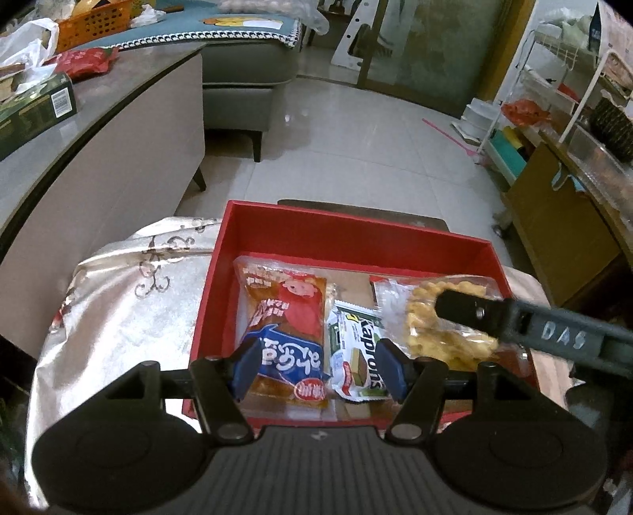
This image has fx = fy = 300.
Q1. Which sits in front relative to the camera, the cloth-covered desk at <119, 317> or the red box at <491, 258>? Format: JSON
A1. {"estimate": "cloth-covered desk"}

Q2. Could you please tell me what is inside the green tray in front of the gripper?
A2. The tray is actually red, and it holds several packaged snacks.

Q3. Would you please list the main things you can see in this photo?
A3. Gripper, tray, snack packets, shiny cloth, basket, sofa, shelf rack, cabinet, tiled floor.

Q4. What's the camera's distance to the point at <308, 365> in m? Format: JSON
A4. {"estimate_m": 0.205}

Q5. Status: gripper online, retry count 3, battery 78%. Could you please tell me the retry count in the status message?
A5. 3 retries.

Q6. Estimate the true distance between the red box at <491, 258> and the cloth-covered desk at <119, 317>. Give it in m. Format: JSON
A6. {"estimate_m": 0.383}

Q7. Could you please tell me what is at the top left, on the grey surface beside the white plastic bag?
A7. It is an orange plastic basket with holes in its sides.

